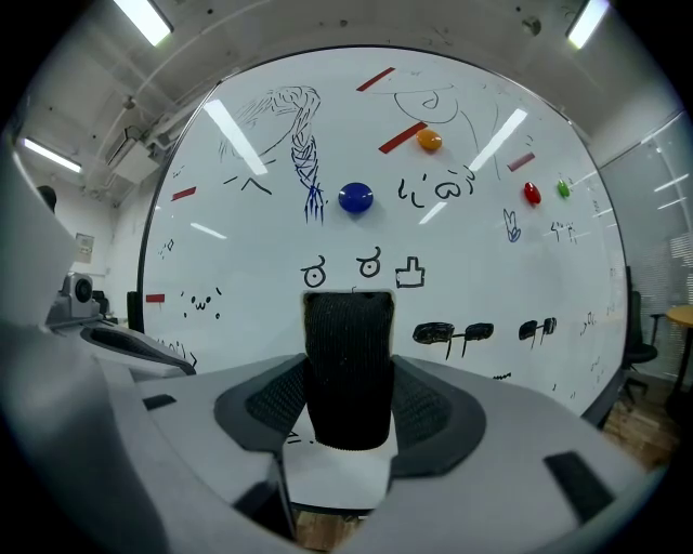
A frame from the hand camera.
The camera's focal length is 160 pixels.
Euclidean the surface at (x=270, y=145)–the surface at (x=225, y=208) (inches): 3.6
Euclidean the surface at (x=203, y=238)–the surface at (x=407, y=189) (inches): 8.8
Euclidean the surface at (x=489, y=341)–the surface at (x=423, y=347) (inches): 2.7
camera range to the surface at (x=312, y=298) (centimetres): 9.5
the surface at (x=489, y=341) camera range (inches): 4.7
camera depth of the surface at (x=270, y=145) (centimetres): 15.3
